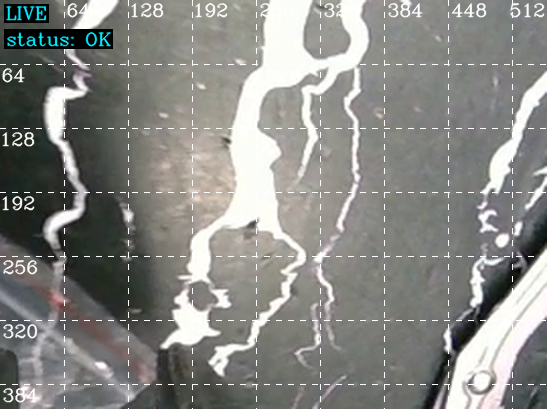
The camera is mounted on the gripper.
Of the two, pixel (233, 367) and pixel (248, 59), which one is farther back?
Given pixel (233, 367) and pixel (248, 59), the farther one from the lens is pixel (233, 367).
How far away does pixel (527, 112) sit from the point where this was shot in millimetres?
Pixel (527, 112) lies at roughly 170 millimeters from the camera.
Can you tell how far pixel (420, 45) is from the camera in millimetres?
The distance between the lens and pixel (420, 45) is 158 millimeters.
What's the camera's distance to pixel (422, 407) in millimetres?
The distance between the camera and pixel (422, 407) comes out to 192 millimeters.
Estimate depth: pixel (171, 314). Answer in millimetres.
In camera coordinates, pixel (171, 314) has a depth of 164 millimeters.
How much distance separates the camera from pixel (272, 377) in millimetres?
The distance from the camera to pixel (272, 377) is 178 millimeters.
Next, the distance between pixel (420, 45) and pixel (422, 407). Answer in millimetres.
As the crow flies, pixel (420, 45) to pixel (422, 407) is 85 millimeters.
